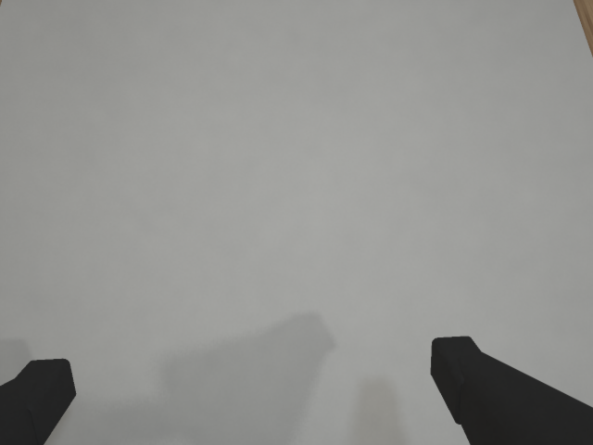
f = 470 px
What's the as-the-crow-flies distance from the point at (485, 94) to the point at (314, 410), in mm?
About 145 mm, straight-line.
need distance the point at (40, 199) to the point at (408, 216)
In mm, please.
Close to 123 mm.
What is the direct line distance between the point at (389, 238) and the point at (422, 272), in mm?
Somewhere around 16 mm.
